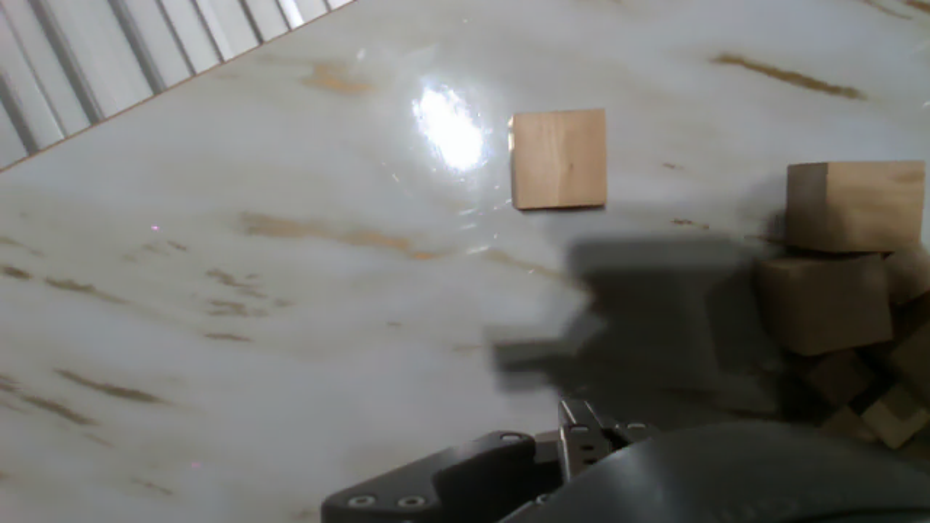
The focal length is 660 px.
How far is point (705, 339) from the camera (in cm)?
40.4
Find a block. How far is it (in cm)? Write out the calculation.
Location: (560, 138)
Opposite edges: (557, 112), (561, 207)
Apparent size = √((561 - 557)² + (207 - 112)²) = 95 px
True size ≈ 4.9 cm
Distance = focal length · true size / apparent size = 660 · 4.9 / 95 = 34.0 cm
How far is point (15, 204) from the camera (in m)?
0.410
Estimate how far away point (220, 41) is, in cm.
39.6
